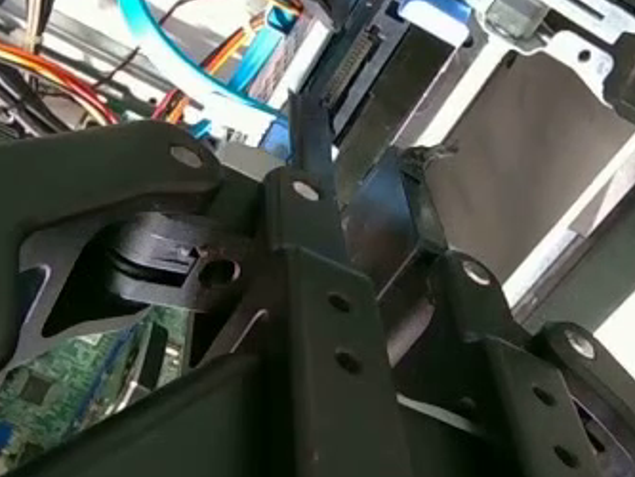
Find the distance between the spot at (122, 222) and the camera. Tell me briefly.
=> From the viewpoint of this photo, the spot at (122, 222) is 10.0 cm away.
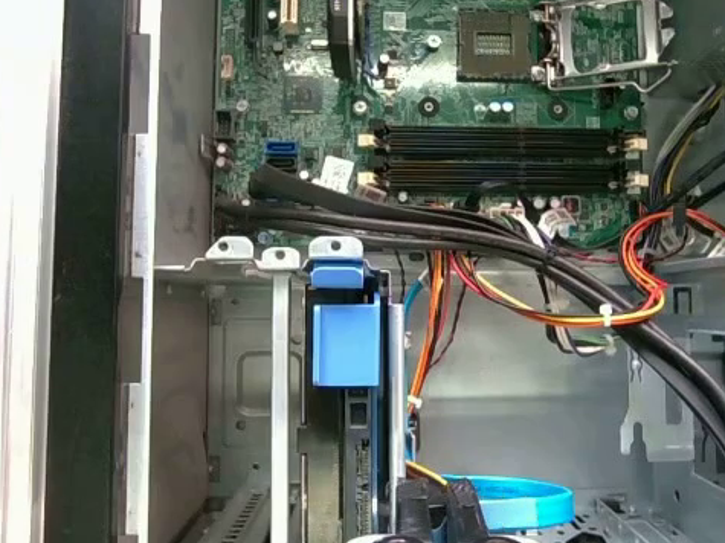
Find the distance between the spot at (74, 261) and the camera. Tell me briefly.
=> From the viewpoint of this photo, the spot at (74, 261) is 18.1 cm away.
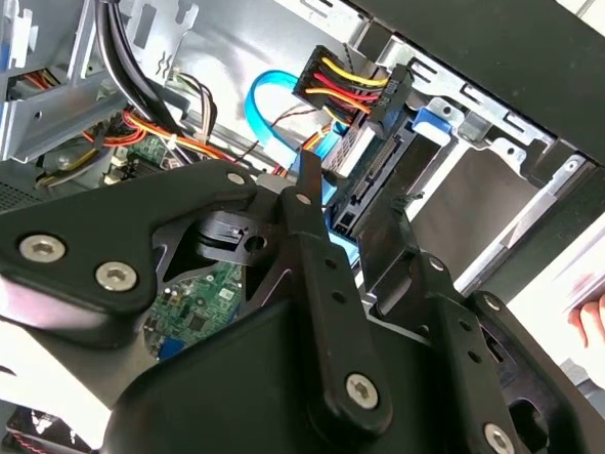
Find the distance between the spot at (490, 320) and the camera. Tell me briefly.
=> From the viewpoint of this photo, the spot at (490, 320) is 11.1 cm away.
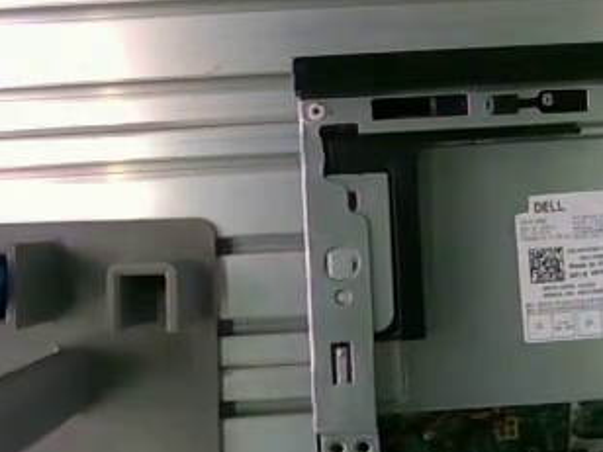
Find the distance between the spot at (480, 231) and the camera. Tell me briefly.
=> From the viewpoint of this photo, the spot at (480, 231) is 21.9 cm away.
